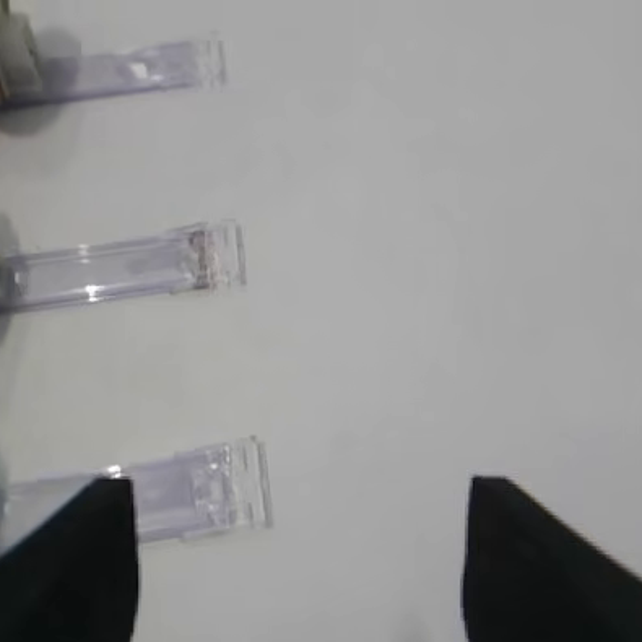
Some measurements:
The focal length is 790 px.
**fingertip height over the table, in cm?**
around 19.5 centimeters

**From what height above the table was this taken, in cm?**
around 31.3 centimeters

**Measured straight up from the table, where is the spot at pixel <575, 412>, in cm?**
around 0.0 centimeters

